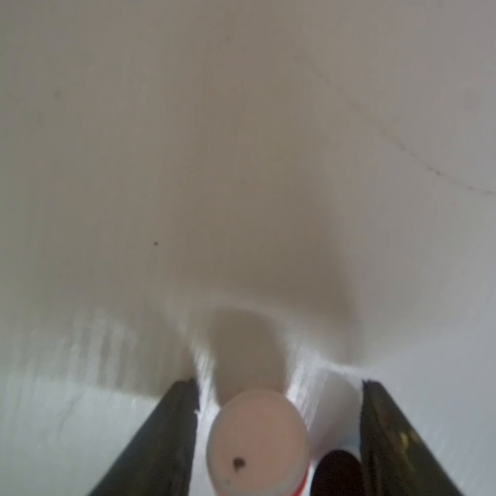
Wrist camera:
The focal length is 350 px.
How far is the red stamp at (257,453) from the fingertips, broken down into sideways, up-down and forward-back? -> left 0.005 m / down 0.001 m / back 0.013 m
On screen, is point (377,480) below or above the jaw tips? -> below
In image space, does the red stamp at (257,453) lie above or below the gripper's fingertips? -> below
